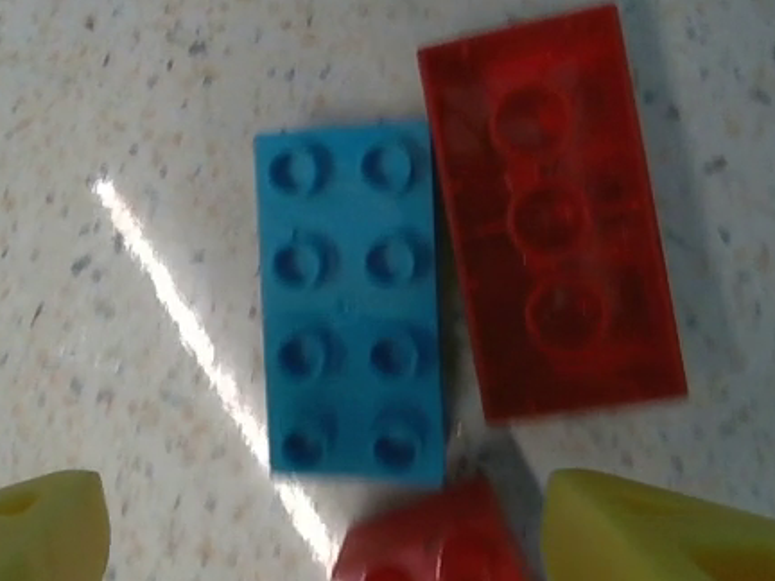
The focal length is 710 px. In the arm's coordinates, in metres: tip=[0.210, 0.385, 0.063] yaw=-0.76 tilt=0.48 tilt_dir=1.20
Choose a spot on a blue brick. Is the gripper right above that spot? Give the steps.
Blue brick: at (348, 264)
Where the gripper would land: (356, 437)
Gap right in the picture ~ -0.001 m
Gap up in the picture ~ 0.030 m
Picture right, in the arm's axes = (cos(yaw), sin(yaw)) = (cos(-0.76), sin(-0.76)) = (0.725, -0.689)
Picture up, in the arm's axes = (-sin(yaw), cos(yaw)) = (0.689, 0.725)
Move = gap right * picture right + gap up * picture up = -0.001 * (0.725, -0.689) + 0.030 * (0.689, 0.725) = (0.020, 0.022) m
Goal = tip + move = (0.210, 0.385) + (0.020, 0.022) = (0.230, 0.407) m
Distance to move = sqrt(0.020**2 + 0.022**2) = 0.030 m
Lined up (within 0.02 m)? 0.030 >= 0.02, so no
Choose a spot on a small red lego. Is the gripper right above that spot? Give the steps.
Small red lego: at (427, 578)
Where the gripper would land: (356, 437)
Gap right in the picture ~ 0.012 m
Gap up in the picture ~ -0.024 m
Picture right, in the arm's axes = (cos(yaw), sin(yaw)) = (cos(-0.76), sin(-0.76)) = (0.725, -0.689)
Picture up, in the arm's axes = (-sin(yaw), cos(yaw)) = (0.689, 0.725)
Move = gap right * picture right + gap up * picture up = 0.012 * (0.725, -0.689) + (-0.024) * (0.689, 0.725) = (-0.008, -0.026) m
Goal = tip + move = (0.210, 0.385) + (-0.008, -0.026) = (0.202, 0.359) m
Distance to move = sqrt((-0.008)**2 + (-0.026)**2) = 0.027 m
Lined up (within 0.02 m)? 0.027 >= 0.02, so no
